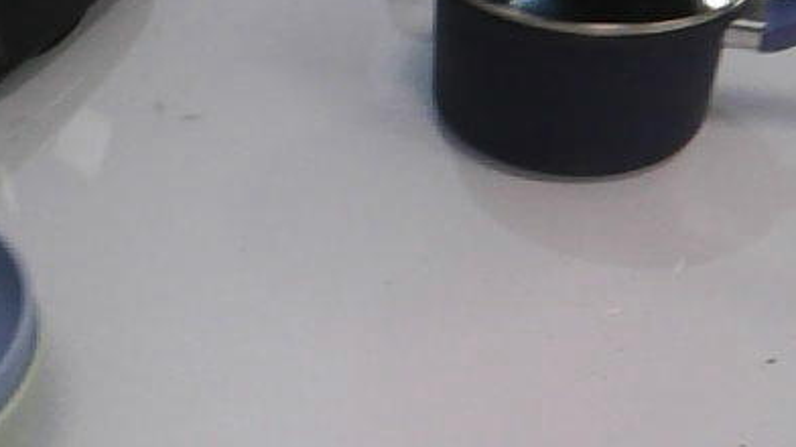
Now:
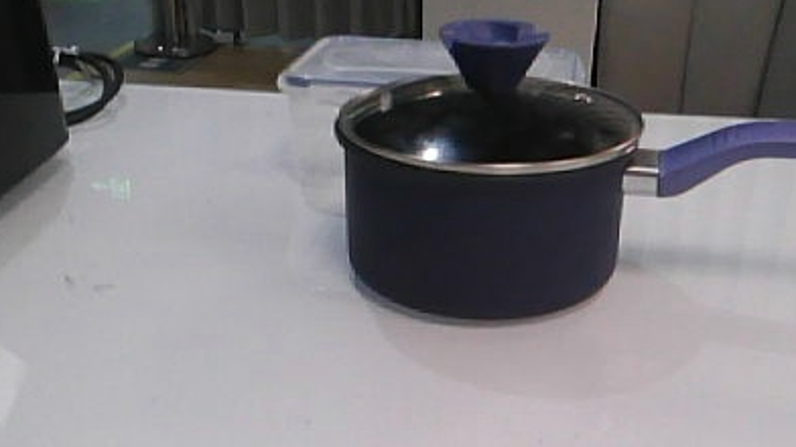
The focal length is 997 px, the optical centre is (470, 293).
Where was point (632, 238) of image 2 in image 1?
[727, 84]
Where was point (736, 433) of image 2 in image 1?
out of view
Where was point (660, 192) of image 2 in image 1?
[764, 47]
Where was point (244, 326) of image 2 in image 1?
[329, 169]
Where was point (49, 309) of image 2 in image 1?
[142, 139]
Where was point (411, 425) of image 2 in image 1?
[488, 291]
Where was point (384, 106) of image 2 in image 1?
out of view
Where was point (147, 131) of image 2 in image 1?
out of view
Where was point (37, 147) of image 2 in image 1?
out of view
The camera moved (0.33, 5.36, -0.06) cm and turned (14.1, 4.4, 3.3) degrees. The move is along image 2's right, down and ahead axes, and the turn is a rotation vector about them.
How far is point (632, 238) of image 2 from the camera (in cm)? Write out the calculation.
Match in image 1: (727, 84)
Lens distortion: small
With the camera's turn undone = (727, 84) rotated by (-14.1, -4.4, -3.3) degrees = (637, 322)
Shift in y = 322 - 238 = 84 px
Pixels from centre = 322 - 293 = 29 px
Depth = (focal length · move down - pixels from centre · move ahead) / shift = (997 · 5.36 - 29 · (-0.06)) / 84 = (5343.92 - (-1.74)) / 84 = 5345.66 / 84 = 63.6 cm
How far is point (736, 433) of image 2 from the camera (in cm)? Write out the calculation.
Match in image 1: out of view, so can't triangulate
Depth ≈ 45.3 cm
